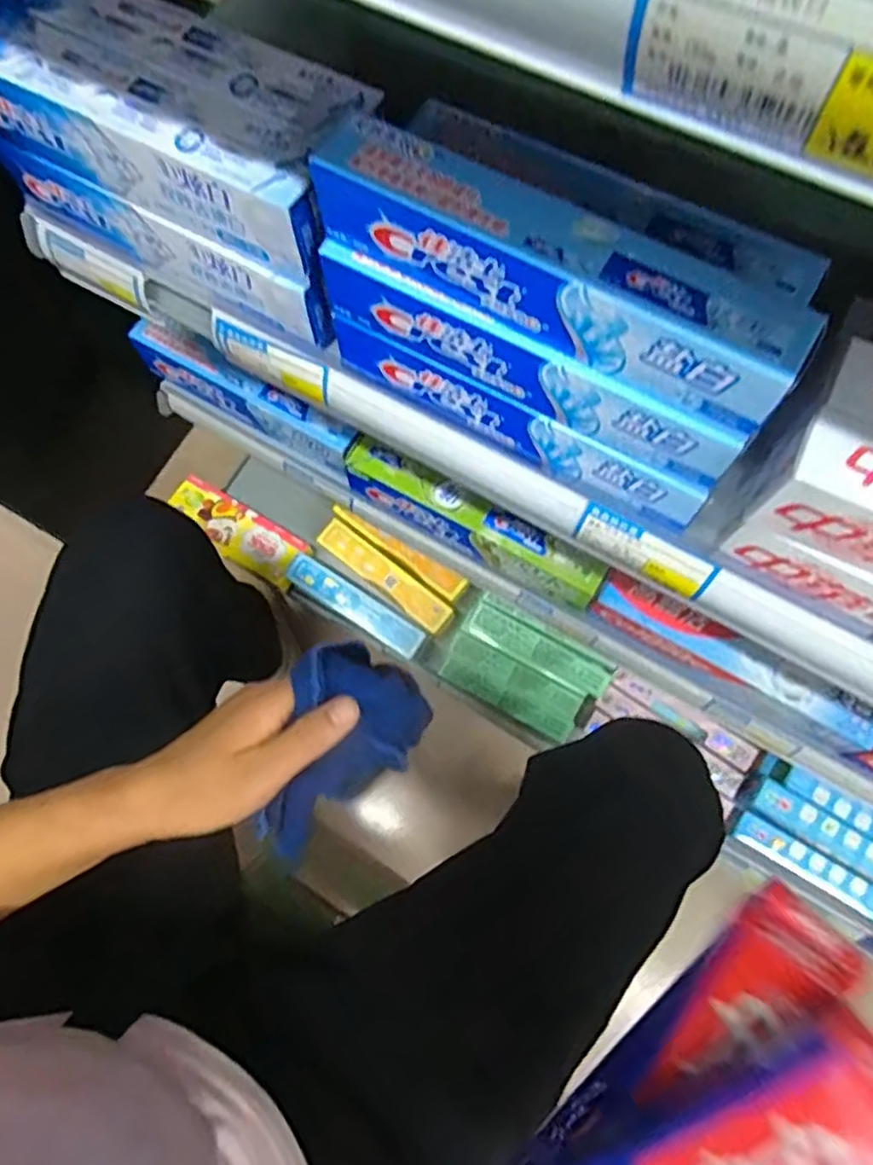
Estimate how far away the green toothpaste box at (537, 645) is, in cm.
69.0
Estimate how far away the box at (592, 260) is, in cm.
27.0
